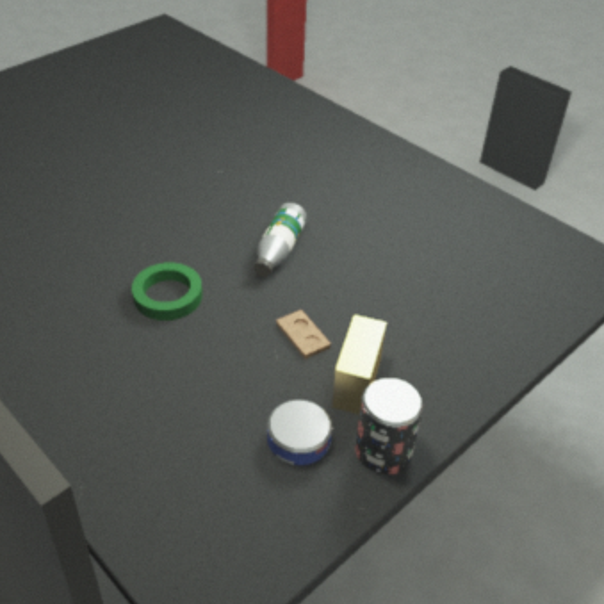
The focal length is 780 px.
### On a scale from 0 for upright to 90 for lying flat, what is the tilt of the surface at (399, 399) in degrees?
approximately 90°

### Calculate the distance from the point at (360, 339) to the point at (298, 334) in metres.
approximately 0.131 m

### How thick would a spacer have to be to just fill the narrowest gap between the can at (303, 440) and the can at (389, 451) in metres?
approximately 0.034 m

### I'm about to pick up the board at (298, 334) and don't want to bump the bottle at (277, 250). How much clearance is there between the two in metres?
approximately 0.086 m

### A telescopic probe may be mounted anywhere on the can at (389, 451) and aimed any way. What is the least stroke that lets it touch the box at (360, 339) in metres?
approximately 0.025 m

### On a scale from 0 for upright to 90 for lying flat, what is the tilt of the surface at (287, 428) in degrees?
approximately 90°

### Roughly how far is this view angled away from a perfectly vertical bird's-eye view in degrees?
approximately 46°

